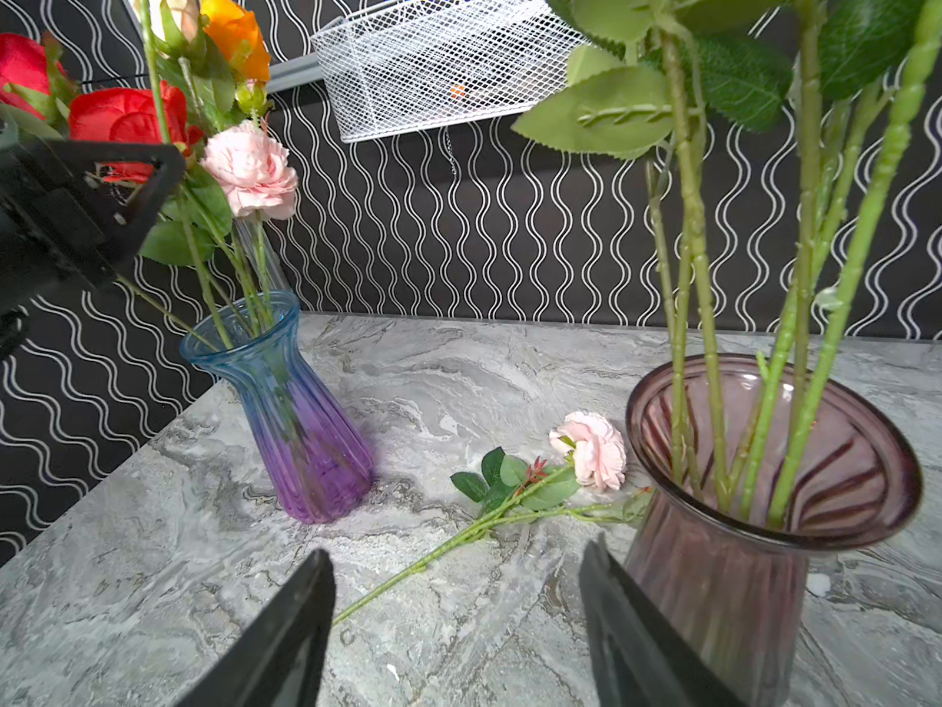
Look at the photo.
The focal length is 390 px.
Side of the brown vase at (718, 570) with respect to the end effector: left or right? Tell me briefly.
Right, judging by the image.
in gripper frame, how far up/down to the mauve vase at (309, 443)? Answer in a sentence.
For the arm to point straight at the mauve vase at (309, 443), its up/down shift in the end effector's frame is 165 millimetres down.
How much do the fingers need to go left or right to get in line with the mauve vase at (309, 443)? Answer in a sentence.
It's 137 millimetres left.
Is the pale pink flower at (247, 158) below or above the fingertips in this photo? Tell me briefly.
The pale pink flower at (247, 158) appears above the fingertips in the photo.
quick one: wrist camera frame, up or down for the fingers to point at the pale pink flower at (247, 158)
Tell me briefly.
Up, in the camera frame.
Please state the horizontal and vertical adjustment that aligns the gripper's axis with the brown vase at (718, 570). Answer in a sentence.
Move the gripper 118 millimetres right and 75 millimetres down.
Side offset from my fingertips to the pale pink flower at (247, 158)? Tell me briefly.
Best guess: 154 millimetres left.
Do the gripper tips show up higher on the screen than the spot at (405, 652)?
Yes.
